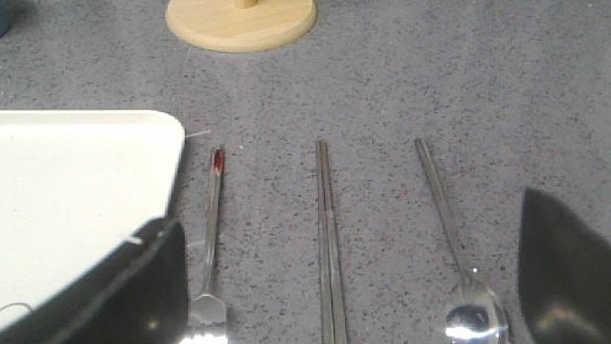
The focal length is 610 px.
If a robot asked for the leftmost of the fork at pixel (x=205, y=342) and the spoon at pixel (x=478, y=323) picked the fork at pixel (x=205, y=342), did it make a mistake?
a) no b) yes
a)
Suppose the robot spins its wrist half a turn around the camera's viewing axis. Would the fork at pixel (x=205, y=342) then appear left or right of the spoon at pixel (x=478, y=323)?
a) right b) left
a)
